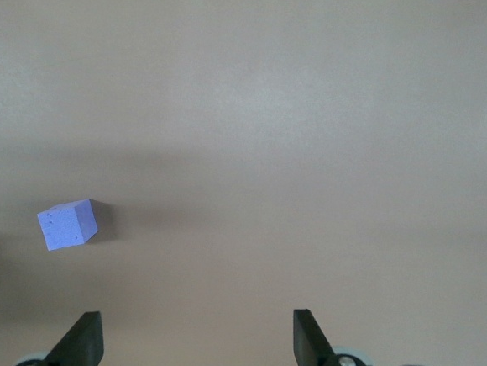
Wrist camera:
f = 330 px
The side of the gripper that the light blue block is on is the left.
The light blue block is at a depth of 0.493 m.
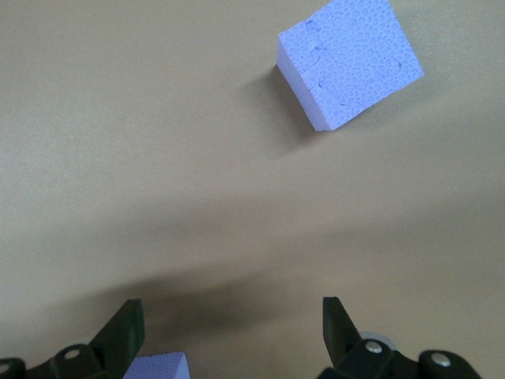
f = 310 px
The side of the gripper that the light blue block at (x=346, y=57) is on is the right.
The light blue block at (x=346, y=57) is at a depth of 0.158 m.
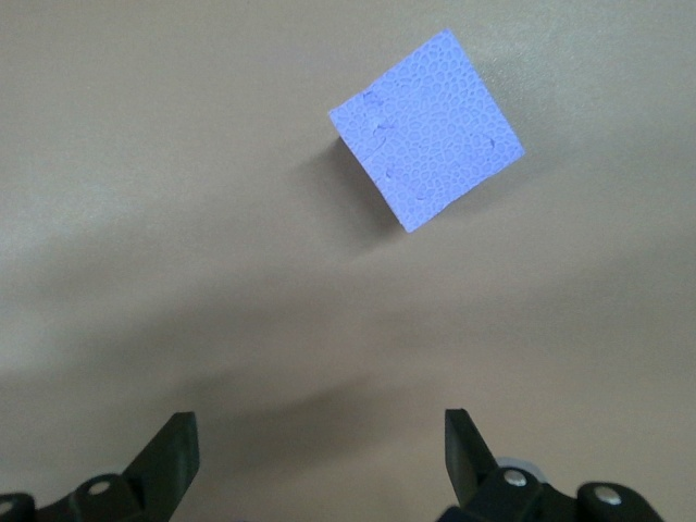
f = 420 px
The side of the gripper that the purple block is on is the right.
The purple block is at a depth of 0.164 m.
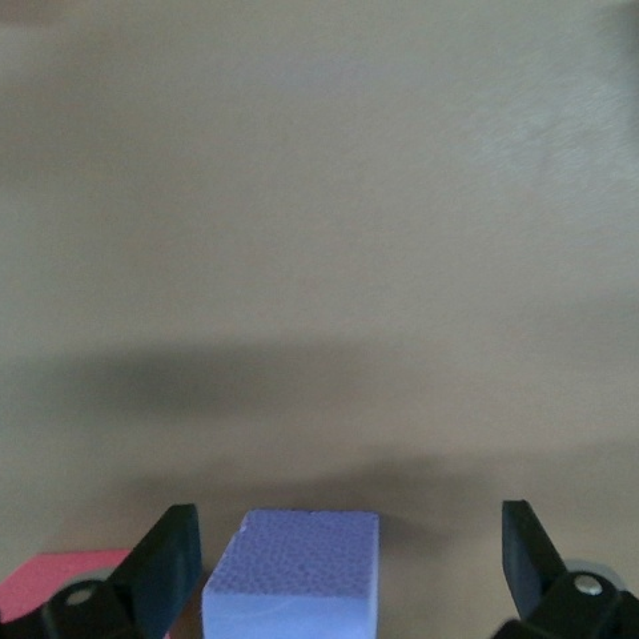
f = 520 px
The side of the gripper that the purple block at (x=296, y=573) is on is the left.
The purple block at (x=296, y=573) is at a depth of 0.191 m.
